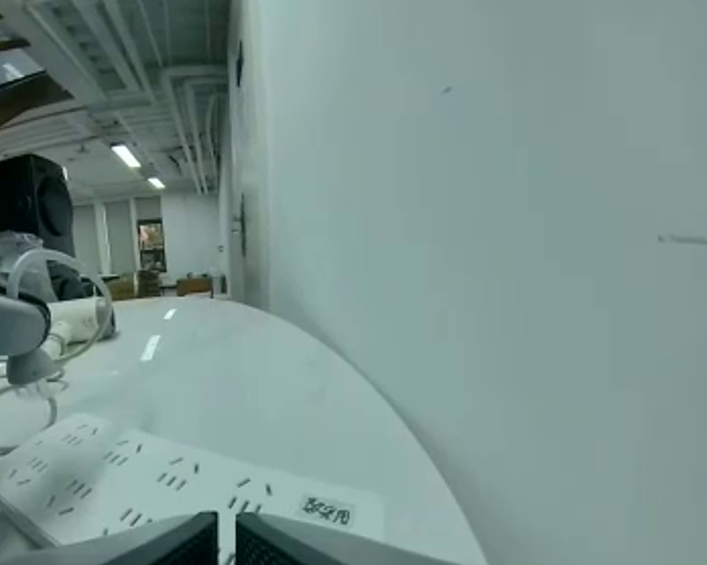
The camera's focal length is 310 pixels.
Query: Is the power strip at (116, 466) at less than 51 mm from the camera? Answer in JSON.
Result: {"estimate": false}
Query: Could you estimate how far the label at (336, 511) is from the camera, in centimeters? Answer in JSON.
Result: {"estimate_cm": 12.0}
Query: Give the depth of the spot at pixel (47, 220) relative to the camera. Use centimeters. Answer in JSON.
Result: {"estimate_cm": 154.1}
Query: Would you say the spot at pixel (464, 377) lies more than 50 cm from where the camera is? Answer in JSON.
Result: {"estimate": false}
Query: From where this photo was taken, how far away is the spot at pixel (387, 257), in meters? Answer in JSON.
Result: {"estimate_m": 0.311}
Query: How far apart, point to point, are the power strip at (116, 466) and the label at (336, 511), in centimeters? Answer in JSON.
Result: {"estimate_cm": 12.2}
